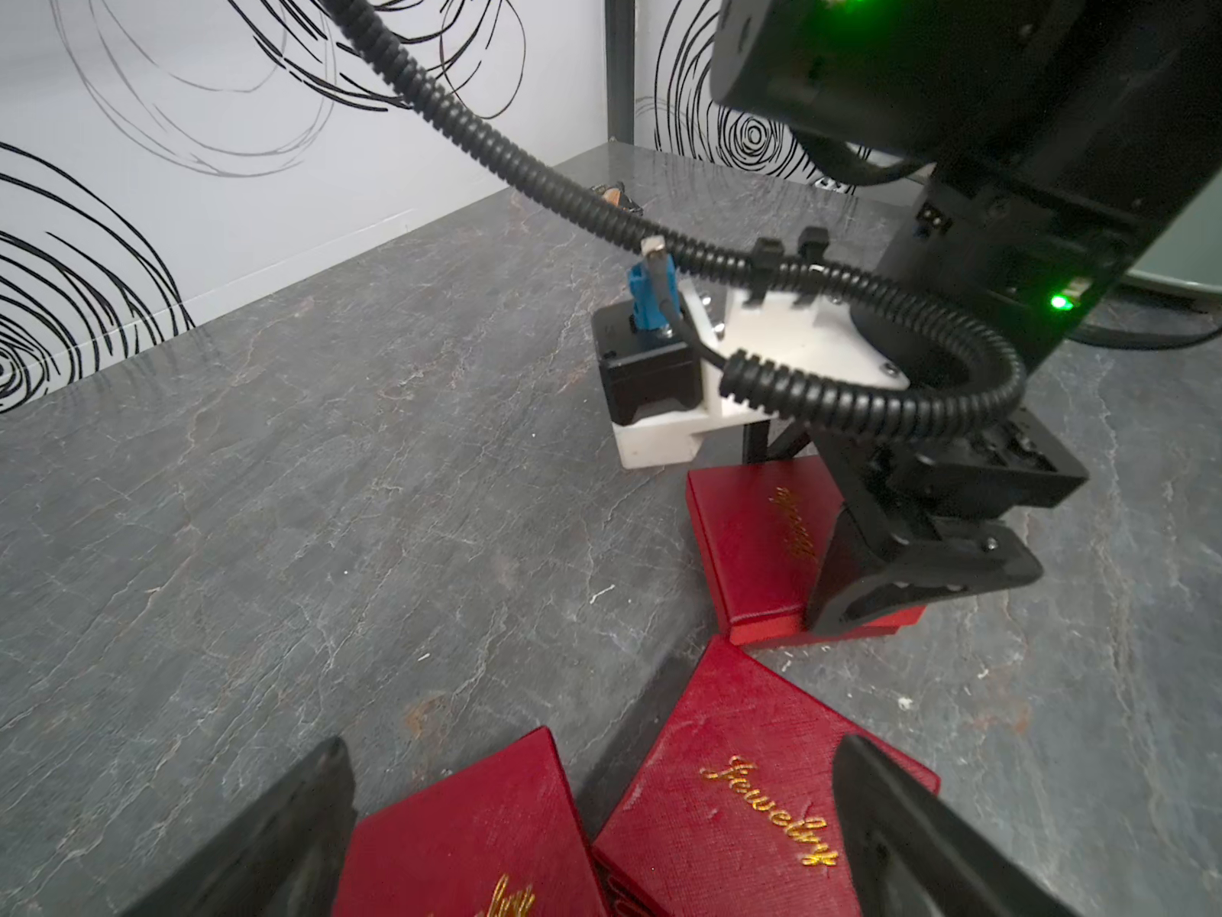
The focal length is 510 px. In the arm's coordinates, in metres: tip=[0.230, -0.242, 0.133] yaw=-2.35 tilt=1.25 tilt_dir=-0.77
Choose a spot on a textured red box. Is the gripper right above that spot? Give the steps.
Textured red box: pixel (705, 845)
Spot straight below the gripper: (603, 858)
Gap right in the image ≈ 0.033 m
Gap up in the image ≈ 0.003 m
Image right, in the arm's axes = (cos(yaw), sin(yaw)) = (cos(-2.35), sin(-2.35)) = (-0.703, -0.711)
Image up, in the arm's axes = (-sin(yaw), cos(yaw)) = (0.711, -0.703)
Move = gap right * image right + gap up * image up = 0.033 * (-0.703, -0.711) + 0.003 * (0.711, -0.703) = (-0.021, -0.026) m
Goal = tip + move = (0.230, -0.242) + (-0.021, -0.026) = (0.209, -0.268) m
Length of the move = sqrt((-0.021)^2 + (-0.026)^2) = 0.033 m
Lined up (within 0.02 m)? 0.033 >= 0.02, so no
